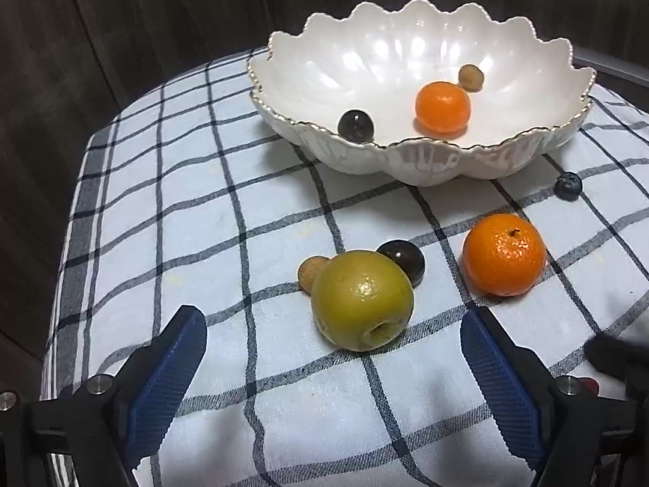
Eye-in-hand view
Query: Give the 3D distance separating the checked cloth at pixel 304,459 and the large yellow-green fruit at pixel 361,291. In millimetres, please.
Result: Just about 82 mm.
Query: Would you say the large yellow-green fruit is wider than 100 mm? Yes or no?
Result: No.
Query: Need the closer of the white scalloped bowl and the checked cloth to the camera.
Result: That's the checked cloth.
